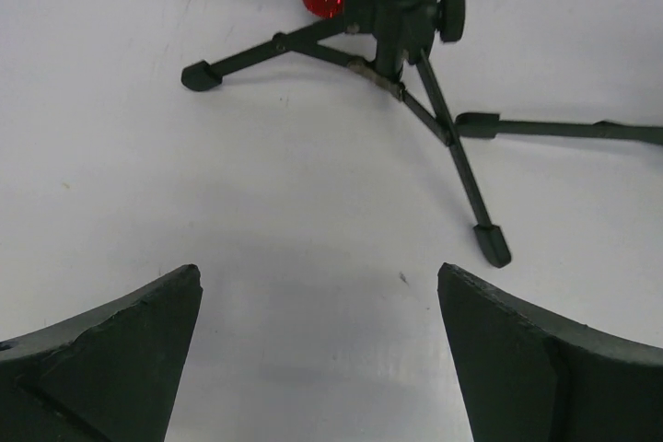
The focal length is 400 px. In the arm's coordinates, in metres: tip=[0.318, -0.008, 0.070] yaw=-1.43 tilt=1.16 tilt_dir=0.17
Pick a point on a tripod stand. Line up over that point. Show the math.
Tripod stand: pixel (402, 22)
Spot straight below the gripper: (330, 292)
Offset right in the image: about 0.034 m
Offset up in the image: about 0.102 m
Image right, in the arm's axes = (cos(yaw), sin(yaw)) = (cos(-1.43), sin(-1.43)) = (0.140, -0.990)
Image up, in the arm's axes = (-sin(yaw), cos(yaw)) = (0.990, 0.140)
Move = offset right * image right + offset up * image up = 0.034 * (0.140, -0.990) + 0.102 * (0.990, 0.140) = (0.106, -0.019) m
New position = tip + move = (0.318, -0.008) + (0.106, -0.019) = (0.424, -0.027) m
Distance to move = sqrt(0.106^2 + (-0.019)^2) = 0.108 m
Lined up to begin with (within 0.02 m)? 0.108 >= 0.02, so no
